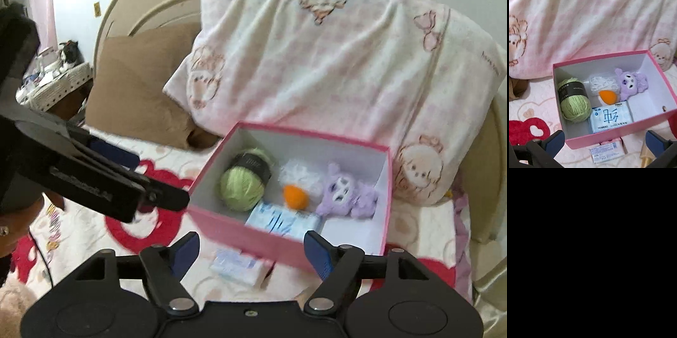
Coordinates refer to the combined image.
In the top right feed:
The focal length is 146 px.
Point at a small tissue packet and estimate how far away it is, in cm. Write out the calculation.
Pixel: (606, 152)
Edges: (591, 157), (623, 146)
Apparent span = sqrt((623 - 591)^2 + (157 - 146)^2) = 34 px
Physical span: about 8.4 cm
Depth = focal length * physical span / apparent span = 146 * 8.4 / 34 = 36.1 cm
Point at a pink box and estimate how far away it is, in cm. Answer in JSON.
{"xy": [666, 93], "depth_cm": 37.5}
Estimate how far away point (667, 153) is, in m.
0.079
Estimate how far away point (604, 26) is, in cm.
37.2
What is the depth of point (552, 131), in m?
0.376
